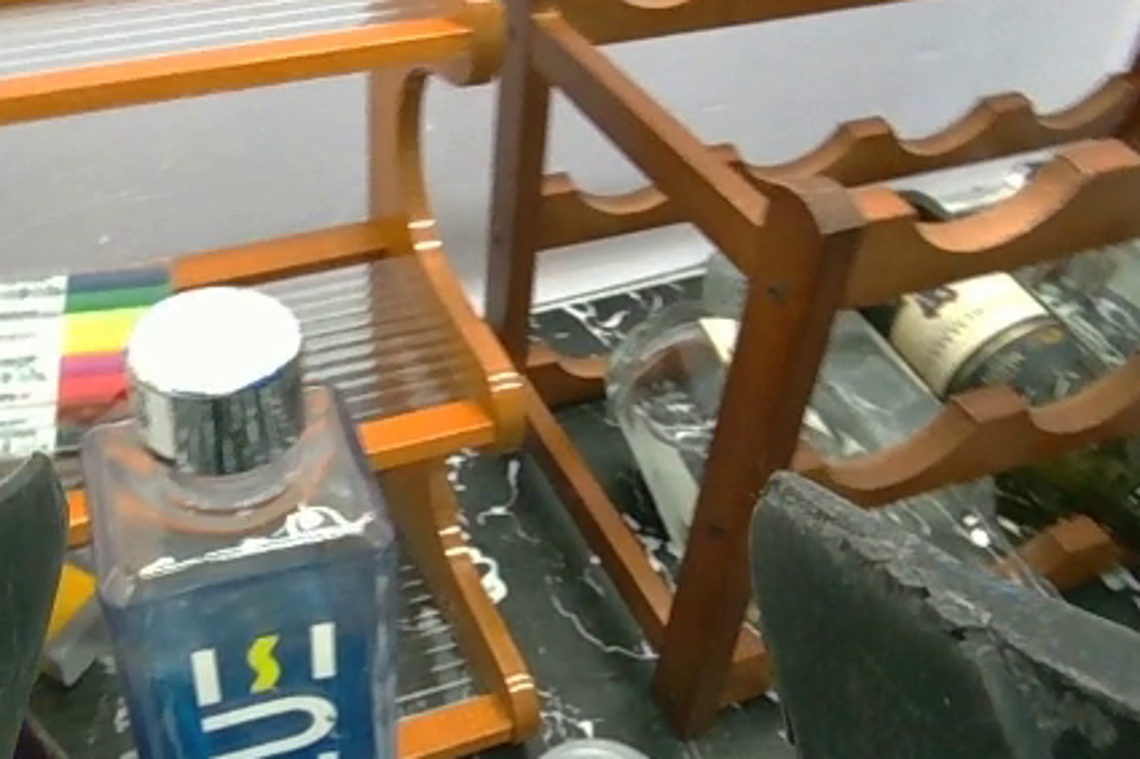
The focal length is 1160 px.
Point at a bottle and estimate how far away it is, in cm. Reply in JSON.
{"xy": [242, 553], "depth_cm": 22.7}
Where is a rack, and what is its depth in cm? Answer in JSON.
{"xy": [819, 234], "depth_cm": 34.0}
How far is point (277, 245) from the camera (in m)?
0.513
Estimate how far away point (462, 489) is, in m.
0.621
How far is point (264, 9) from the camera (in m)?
0.397
